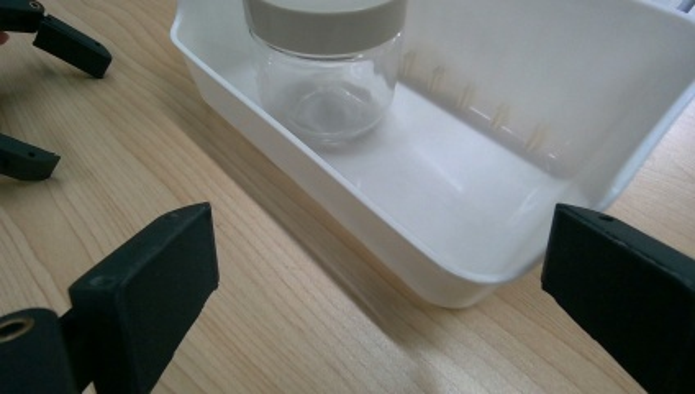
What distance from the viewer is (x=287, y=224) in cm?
19.0

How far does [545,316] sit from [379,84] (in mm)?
137

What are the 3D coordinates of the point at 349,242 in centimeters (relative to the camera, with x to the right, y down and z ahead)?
(0.2, 2.3, 18.4)

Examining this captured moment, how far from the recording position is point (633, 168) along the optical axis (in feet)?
0.353

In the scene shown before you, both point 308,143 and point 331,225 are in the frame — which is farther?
point 308,143

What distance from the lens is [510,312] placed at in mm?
165

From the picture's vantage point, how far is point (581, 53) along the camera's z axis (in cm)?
17.8

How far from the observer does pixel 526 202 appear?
199mm

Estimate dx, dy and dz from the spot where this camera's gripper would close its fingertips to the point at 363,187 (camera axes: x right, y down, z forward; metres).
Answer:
(0.000, -0.011, 0.089)

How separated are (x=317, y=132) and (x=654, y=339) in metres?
0.167

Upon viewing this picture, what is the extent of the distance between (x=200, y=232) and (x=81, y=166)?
0.179 m

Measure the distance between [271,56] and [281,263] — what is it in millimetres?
99

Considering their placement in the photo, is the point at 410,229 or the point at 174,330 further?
the point at 410,229

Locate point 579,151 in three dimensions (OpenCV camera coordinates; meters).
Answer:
(0.130, -0.025, 0.198)

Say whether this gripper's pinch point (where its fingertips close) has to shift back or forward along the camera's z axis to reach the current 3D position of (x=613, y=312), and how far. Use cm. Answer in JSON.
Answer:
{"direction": "back", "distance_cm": 4.0}

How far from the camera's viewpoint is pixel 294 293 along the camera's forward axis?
0.168 m

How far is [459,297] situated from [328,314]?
5.9cm

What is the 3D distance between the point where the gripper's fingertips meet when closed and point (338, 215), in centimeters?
6.3

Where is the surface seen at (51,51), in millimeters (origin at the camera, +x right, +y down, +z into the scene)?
(-199, -98, 239)

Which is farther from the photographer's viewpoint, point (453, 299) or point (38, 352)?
point (453, 299)

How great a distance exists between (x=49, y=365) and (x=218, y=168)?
0.557 feet

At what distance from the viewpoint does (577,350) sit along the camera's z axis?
0.156 metres

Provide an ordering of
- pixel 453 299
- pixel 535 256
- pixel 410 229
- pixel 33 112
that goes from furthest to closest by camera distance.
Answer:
pixel 33 112
pixel 410 229
pixel 453 299
pixel 535 256

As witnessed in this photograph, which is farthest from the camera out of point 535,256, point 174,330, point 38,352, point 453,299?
point 453,299

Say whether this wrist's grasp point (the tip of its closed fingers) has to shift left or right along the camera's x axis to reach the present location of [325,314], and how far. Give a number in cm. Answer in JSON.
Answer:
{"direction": "left", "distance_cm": 1.9}

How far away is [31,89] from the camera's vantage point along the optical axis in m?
0.249

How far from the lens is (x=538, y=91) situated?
0.201 metres
